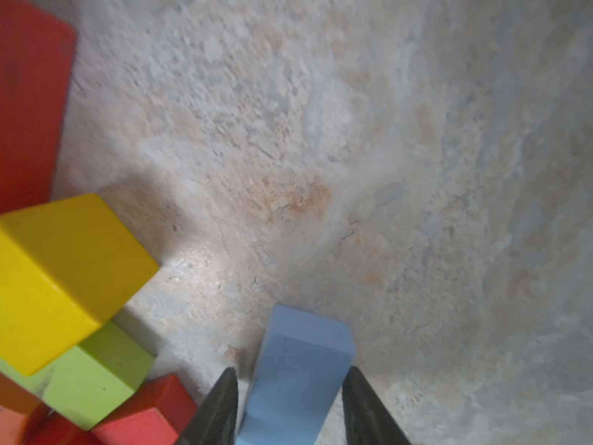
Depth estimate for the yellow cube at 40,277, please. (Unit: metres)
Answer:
0.056 meters
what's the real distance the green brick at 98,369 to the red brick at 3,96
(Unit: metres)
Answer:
0.078 meters
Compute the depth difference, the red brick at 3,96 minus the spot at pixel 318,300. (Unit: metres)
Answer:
-0.036 meters
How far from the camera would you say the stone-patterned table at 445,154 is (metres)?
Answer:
0.081 meters
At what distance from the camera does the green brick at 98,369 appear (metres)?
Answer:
0.081 meters
